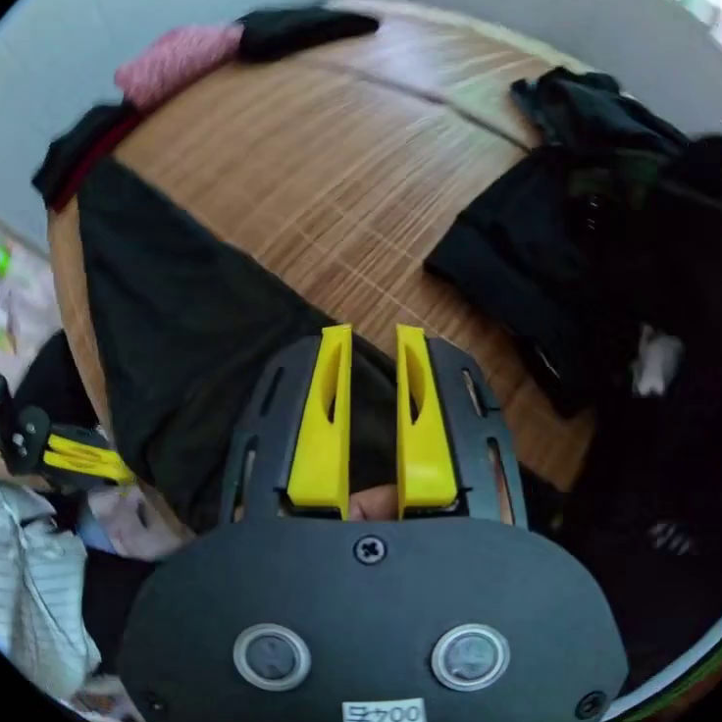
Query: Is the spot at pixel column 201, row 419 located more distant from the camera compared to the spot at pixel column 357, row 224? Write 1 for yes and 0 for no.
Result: 0
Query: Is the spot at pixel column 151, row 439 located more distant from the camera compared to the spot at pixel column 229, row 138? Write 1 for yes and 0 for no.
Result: 0
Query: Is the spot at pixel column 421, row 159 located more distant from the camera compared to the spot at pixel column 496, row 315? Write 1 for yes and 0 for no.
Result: 1
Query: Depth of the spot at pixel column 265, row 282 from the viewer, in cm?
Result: 37.3 centimetres
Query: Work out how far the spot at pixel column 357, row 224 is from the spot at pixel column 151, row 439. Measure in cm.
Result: 42.8 centimetres
